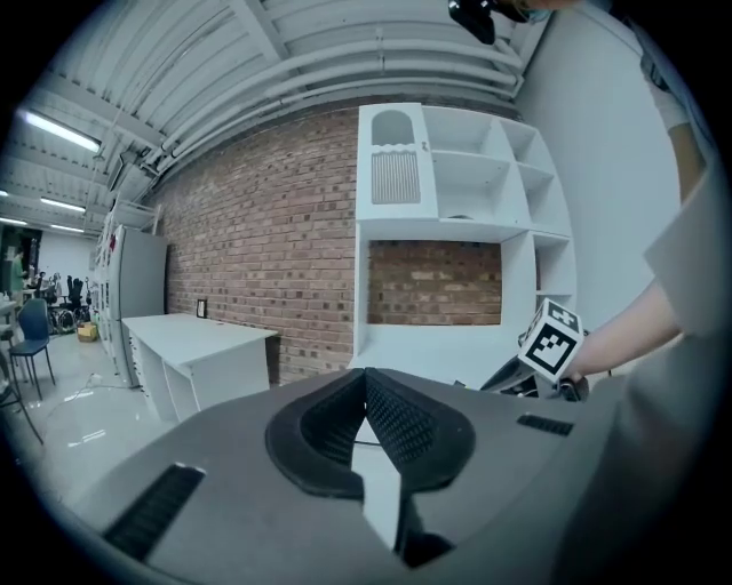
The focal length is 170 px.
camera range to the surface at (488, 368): 485 mm
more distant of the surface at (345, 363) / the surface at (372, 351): the surface at (345, 363)
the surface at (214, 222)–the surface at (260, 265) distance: 697 mm
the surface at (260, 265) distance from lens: 1038 mm
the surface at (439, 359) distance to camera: 594 mm
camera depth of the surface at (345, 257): 954 mm
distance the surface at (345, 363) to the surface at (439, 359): 555 mm
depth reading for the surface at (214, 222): 1119 mm
